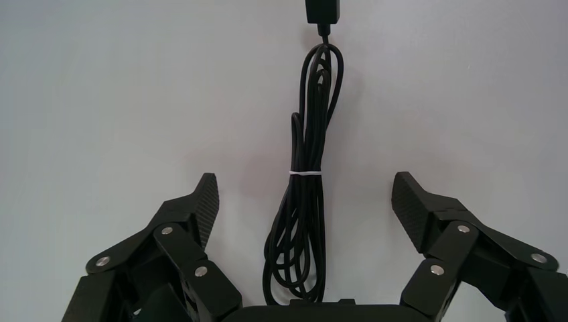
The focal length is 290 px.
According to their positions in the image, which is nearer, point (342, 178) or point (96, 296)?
point (96, 296)

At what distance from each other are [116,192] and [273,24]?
139 millimetres

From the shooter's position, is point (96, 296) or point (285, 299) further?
point (285, 299)

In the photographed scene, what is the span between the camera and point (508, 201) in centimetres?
15.3

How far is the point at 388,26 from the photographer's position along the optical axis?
0.159 metres

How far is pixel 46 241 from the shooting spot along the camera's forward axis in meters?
0.188

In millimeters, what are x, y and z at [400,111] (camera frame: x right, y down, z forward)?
(63, -29, 160)

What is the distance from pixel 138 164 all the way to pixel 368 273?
0.496 feet

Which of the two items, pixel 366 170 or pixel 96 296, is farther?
pixel 366 170

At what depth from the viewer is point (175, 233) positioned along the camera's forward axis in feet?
0.342

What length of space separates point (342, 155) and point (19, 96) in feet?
0.690

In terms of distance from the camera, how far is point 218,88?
0.555 ft

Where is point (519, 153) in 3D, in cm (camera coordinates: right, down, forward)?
(12.3, -0.6, 15.2)

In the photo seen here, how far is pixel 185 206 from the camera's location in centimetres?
12.6

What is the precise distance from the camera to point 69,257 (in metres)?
0.186

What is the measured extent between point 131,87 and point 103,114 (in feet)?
0.083

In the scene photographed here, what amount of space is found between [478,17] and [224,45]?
0.452 ft

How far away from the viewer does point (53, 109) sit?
0.184m

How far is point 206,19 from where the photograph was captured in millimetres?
167

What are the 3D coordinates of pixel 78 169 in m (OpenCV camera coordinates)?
(-0.131, 0.003, 0.183)

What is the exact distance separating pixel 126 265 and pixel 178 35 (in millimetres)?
133
